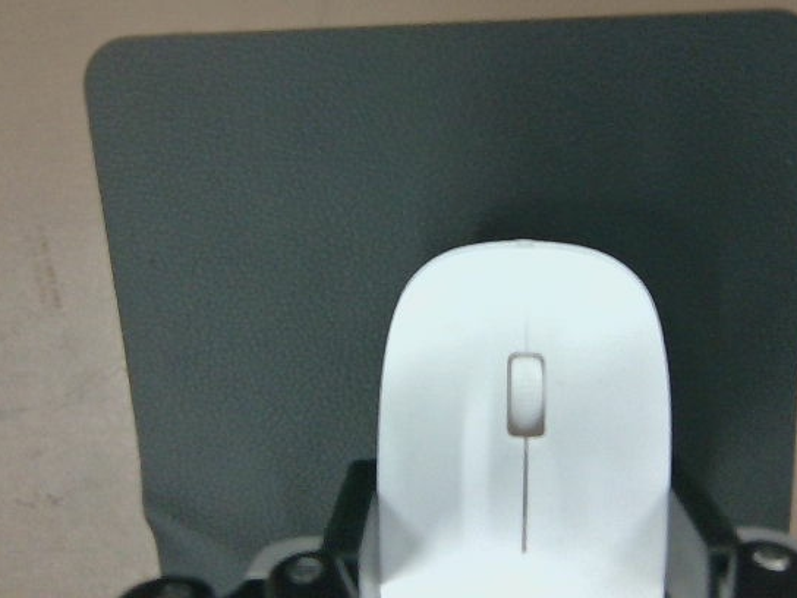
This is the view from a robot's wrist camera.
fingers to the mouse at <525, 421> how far 32 mm
